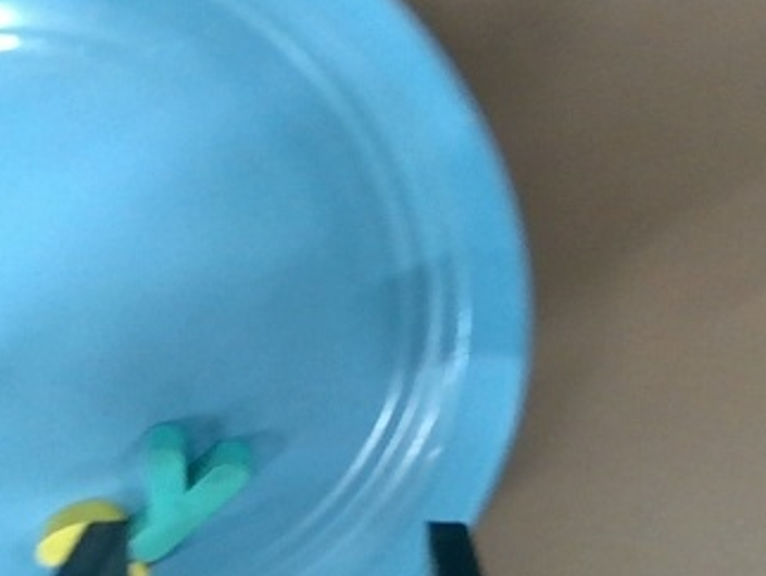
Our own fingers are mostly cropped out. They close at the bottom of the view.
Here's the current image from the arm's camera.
the move, not forward, that aims the claw at the blue plate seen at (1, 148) (metres)? Return JSON. Count right and down as positive.
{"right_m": -0.054, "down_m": -0.075}
How far past the fingertips, in the pointing direction, is the blue plate (metres)? Return JSON.
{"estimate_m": 0.019}
